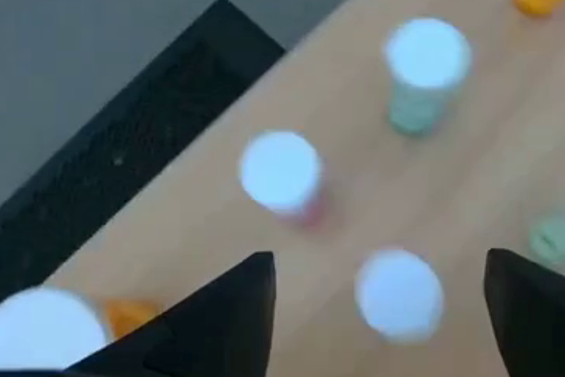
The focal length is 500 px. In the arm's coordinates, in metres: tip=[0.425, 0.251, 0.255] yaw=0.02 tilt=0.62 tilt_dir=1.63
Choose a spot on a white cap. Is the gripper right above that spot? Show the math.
White cap: at (399, 289)
Spot straight below the gripper: (372, 288)
Error right in the image ≈ 0.008 m
Error up in the image ≈ 0.000 m
Image right, in the arm's axes = (cos(yaw), sin(yaw)) = (cos(0.02), sin(0.02)) = (1.000, 0.020)
Image up, in the arm's axes = (-sin(yaw), cos(yaw)) = (-0.020, 1.000)
Move = error right × image right + error up × image up = 0.008 × (1.000, 0.020) + 0.000 × (-0.020, 1.000) = (0.008, 0.000) m
New position = tip + move = (0.425, 0.251) + (0.008, 0.000) = (0.433, 0.251) m
Distance to move = √(0.008² + 0.000²) = 0.008 m
Lined up (within 0.02 m)? 0.008 < 0.02, so yes
